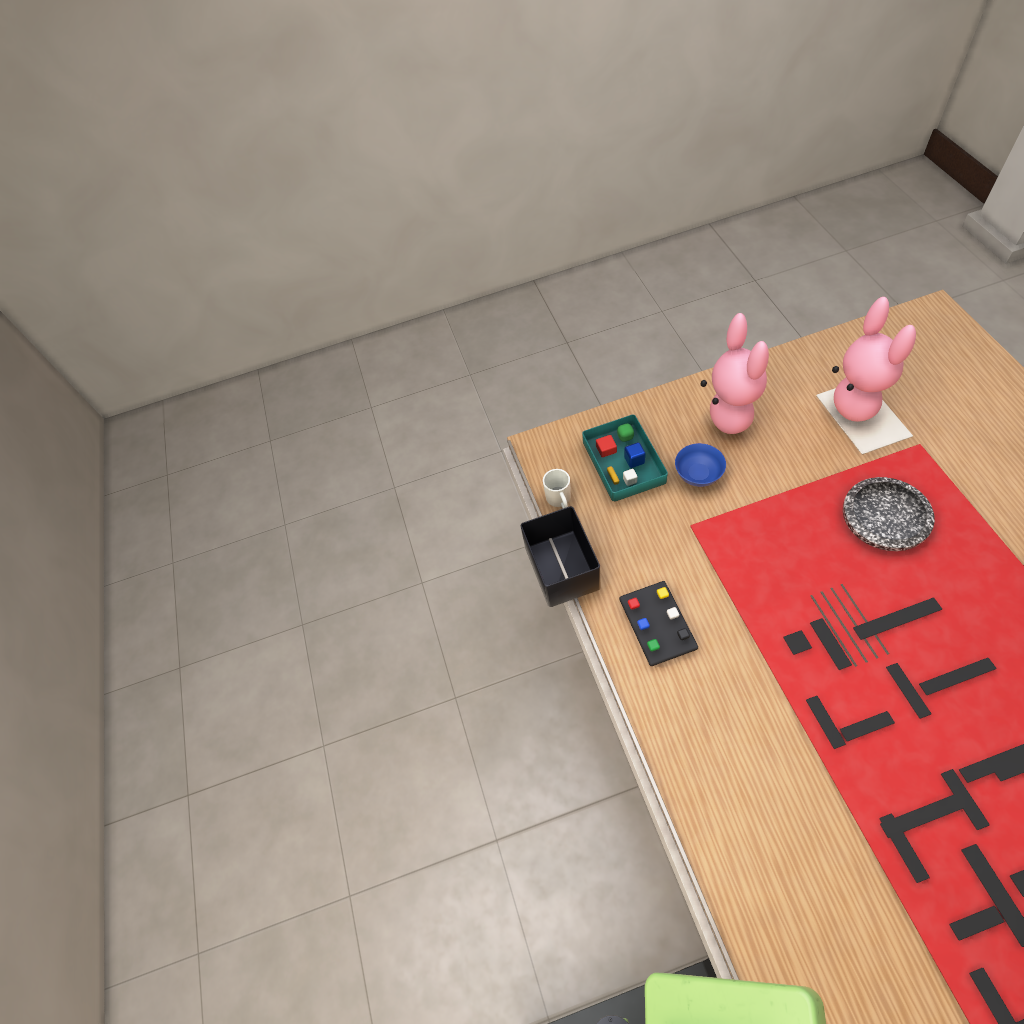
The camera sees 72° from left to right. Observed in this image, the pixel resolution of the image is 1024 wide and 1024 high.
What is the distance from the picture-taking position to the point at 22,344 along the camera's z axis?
301.8cm

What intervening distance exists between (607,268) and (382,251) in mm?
1175

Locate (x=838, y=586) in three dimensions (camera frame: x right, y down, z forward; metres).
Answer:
(0.828, 0.189, 1.781)

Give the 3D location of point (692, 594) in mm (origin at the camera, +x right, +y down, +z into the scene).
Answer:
(469, 214, 1824)

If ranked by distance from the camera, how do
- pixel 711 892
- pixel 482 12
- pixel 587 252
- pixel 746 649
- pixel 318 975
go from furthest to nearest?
1. pixel 587 252
2. pixel 482 12
3. pixel 318 975
4. pixel 746 649
5. pixel 711 892

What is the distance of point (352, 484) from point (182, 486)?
2.684 feet

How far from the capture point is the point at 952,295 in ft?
10.793

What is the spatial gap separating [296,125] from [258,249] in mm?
568

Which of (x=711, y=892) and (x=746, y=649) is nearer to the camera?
(x=711, y=892)

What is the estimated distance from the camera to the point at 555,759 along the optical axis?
2401 mm

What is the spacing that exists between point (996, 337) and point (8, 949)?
13.822ft

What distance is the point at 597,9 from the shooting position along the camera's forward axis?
8.982ft

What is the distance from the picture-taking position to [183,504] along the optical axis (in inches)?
125.37

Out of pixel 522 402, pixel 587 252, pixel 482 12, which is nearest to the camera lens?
pixel 482 12

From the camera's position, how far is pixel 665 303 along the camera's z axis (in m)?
3.489

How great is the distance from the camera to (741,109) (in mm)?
3283

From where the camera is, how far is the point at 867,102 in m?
3.472

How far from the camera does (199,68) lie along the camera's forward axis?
247.9 cm

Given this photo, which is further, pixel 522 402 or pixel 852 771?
pixel 522 402

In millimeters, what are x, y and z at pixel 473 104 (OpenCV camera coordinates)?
(-158, -1670, 2877)

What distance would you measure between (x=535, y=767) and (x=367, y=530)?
3.971ft

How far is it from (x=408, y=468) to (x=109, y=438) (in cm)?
156.3
